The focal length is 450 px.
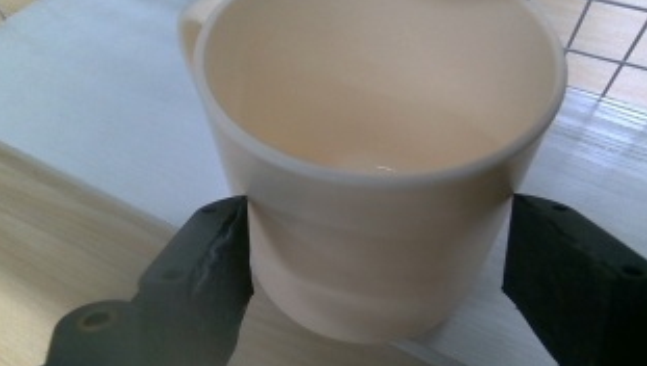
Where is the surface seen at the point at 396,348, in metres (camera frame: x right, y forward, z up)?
(0.027, 0.167, -0.062)

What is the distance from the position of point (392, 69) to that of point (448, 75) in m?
0.021

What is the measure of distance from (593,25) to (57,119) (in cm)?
31.8

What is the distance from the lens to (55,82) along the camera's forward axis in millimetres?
245

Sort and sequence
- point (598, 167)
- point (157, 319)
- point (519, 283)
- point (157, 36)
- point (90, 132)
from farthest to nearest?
point (157, 36) > point (90, 132) > point (598, 167) > point (519, 283) > point (157, 319)

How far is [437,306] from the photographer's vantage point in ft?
0.432

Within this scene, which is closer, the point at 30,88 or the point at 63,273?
the point at 63,273

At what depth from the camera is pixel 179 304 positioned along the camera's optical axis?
6.7 cm

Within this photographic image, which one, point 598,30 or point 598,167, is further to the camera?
point 598,30

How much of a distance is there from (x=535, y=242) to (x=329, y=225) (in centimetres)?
4.2

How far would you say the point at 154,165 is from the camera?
0.206 meters

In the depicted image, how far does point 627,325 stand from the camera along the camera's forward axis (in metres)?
0.068

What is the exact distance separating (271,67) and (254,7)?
2.7 cm

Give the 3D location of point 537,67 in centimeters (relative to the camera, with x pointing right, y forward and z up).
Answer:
(4.9, 10.3, 2.7)

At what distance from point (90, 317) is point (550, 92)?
91mm

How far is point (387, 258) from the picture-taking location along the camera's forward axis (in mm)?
95

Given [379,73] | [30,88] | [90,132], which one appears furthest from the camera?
[30,88]

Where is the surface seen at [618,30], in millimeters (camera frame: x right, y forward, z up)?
(187, 281, 97)

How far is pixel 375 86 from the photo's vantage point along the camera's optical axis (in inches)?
6.86

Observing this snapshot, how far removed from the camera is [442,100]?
0.541 ft

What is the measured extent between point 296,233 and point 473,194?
0.035m

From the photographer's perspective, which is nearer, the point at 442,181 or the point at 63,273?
the point at 442,181

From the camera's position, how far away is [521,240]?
0.094 m
